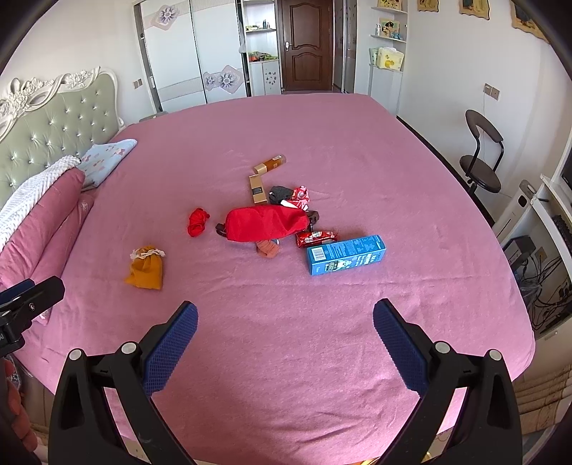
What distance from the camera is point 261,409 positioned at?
0.988ft

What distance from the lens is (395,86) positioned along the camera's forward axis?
6.658 feet

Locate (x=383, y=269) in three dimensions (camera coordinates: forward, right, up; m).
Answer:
(0.464, 0.226, -0.068)

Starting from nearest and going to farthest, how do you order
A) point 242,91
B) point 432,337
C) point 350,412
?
point 350,412 → point 432,337 → point 242,91

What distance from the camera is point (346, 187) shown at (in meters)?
0.647

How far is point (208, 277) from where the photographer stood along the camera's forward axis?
0.487 metres

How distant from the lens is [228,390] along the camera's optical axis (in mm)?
325

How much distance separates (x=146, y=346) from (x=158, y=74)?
2.922m

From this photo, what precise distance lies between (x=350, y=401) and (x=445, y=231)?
0.514m

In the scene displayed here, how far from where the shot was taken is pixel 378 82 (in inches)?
83.18

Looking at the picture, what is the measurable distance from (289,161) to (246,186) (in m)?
0.191

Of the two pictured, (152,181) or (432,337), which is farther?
(152,181)

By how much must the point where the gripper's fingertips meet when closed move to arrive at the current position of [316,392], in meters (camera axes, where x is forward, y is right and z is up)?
(0.189, 0.055, -0.232)

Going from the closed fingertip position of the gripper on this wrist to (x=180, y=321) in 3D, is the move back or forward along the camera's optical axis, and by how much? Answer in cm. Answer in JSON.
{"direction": "back", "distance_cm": 3.5}

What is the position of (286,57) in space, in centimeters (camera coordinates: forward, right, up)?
(279.1, 2.2, 311.1)

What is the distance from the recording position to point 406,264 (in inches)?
18.35

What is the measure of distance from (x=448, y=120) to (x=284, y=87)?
283.2 cm

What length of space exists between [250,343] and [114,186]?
0.963m

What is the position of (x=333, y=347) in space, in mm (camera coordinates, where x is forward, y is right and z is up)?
(371, 91, -201)

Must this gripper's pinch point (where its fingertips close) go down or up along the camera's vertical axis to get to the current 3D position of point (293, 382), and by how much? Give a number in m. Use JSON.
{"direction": "down", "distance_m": 0.217}

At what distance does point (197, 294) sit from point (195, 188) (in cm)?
40.0

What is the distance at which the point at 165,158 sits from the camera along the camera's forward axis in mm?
878

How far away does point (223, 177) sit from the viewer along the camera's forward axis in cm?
72.3

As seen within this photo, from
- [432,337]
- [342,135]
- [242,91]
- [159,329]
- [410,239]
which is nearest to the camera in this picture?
[159,329]

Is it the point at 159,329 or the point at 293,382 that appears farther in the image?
the point at 293,382

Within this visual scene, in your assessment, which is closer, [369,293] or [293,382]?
[293,382]

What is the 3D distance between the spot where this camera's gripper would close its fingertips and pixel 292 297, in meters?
0.325
